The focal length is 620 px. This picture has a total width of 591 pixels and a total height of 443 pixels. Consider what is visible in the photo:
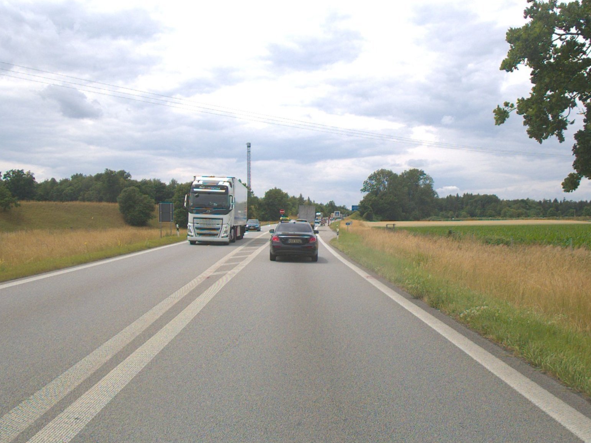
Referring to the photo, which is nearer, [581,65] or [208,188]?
[581,65]

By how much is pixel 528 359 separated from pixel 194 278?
10.1 meters

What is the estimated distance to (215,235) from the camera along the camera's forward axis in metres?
37.3

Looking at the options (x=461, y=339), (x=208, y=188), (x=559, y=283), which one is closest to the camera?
(x=461, y=339)

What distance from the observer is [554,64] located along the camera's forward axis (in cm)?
881

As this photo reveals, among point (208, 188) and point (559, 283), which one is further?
point (208, 188)

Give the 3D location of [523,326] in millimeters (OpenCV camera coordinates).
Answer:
(2821, 1237, 7641)

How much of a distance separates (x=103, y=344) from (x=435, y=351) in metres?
3.94

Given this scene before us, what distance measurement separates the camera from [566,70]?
8.68m

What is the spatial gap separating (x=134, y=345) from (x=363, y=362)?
9.01 ft

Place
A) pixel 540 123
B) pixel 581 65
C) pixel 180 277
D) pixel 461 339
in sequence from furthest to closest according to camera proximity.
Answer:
pixel 180 277 → pixel 540 123 → pixel 581 65 → pixel 461 339

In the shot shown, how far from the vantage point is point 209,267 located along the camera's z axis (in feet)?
63.2

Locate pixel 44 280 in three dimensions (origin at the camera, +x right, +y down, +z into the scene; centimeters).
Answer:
(-597, 134, 1473)

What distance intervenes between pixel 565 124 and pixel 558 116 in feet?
1.16

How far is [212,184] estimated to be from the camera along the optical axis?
3764cm

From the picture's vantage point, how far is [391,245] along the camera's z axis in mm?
33230

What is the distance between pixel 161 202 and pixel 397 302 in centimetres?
4476

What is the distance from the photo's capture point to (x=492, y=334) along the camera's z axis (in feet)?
27.3

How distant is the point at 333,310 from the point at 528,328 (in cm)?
348

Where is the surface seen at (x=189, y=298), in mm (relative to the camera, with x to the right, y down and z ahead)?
(-1992, 1385, 11609)

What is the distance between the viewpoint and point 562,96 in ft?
31.5

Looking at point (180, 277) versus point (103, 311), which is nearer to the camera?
point (103, 311)

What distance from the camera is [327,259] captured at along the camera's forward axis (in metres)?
23.8
